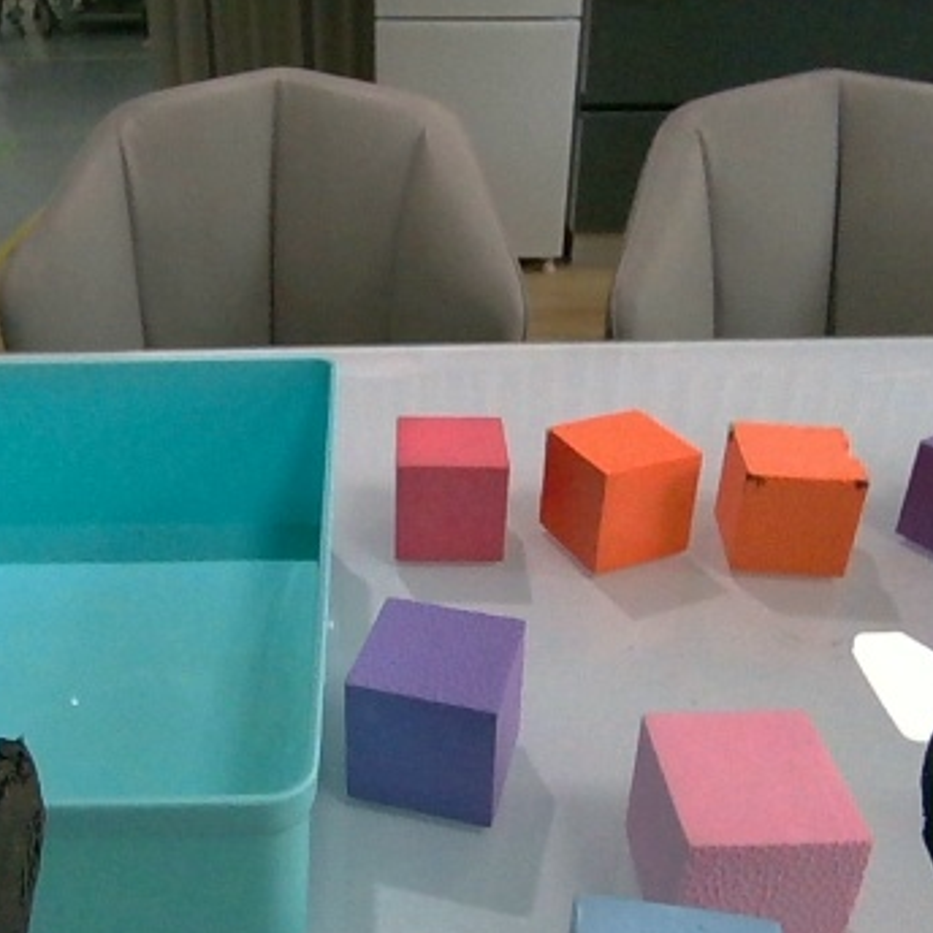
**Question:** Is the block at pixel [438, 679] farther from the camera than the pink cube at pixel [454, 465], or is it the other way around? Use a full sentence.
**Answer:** Measured from the camera, the farther of the block at pixel [438, 679] and the pink cube at pixel [454, 465] is the pink cube.

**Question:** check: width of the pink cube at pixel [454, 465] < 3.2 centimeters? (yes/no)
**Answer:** no

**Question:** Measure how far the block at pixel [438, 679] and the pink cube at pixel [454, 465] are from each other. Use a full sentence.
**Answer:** The 3D distance between the block at pixel [438, 679] and the pink cube at pixel [454, 465] comes to 17.6 centimeters.

